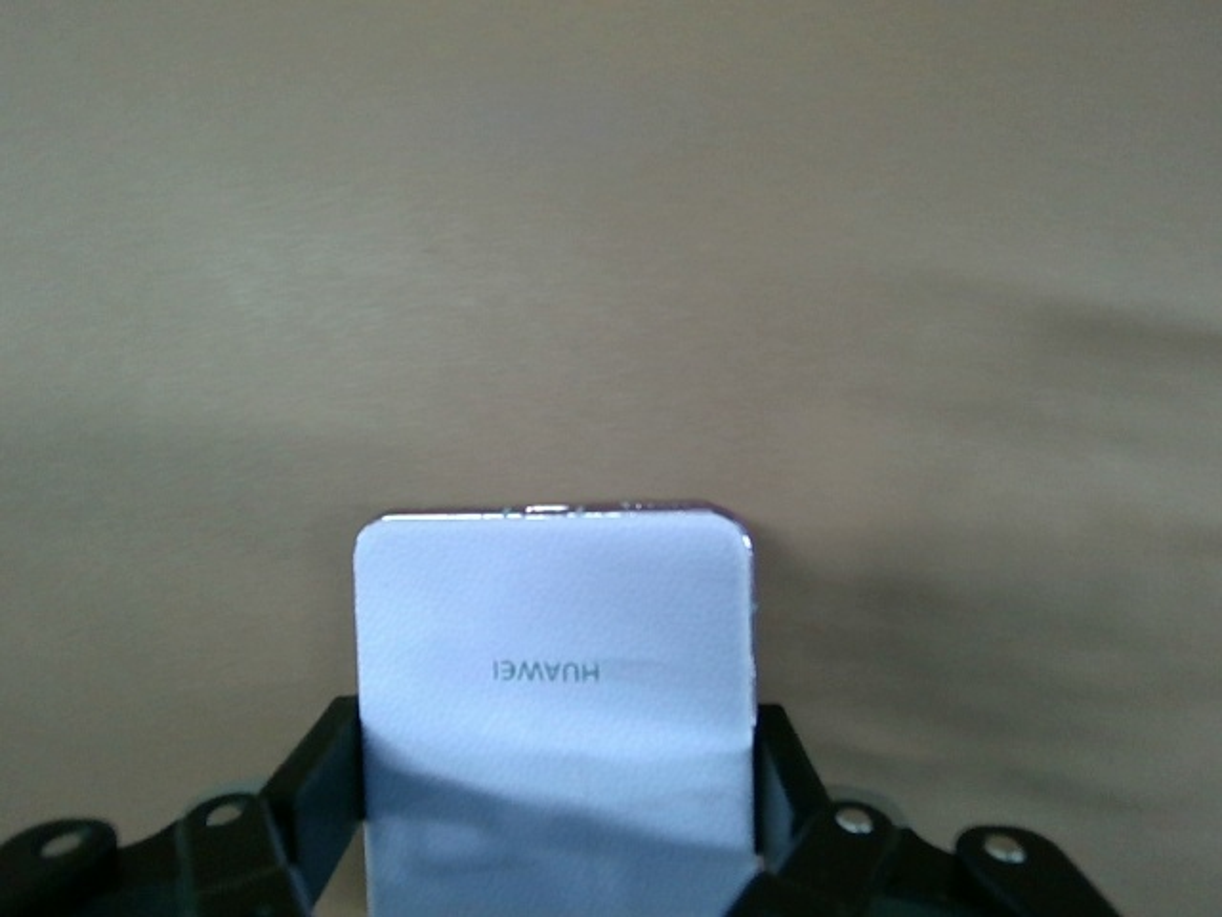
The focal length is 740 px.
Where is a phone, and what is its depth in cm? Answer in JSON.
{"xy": [558, 660], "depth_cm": 13.0}
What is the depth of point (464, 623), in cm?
13.0
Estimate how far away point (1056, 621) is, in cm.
15.1
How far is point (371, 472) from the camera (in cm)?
15.6
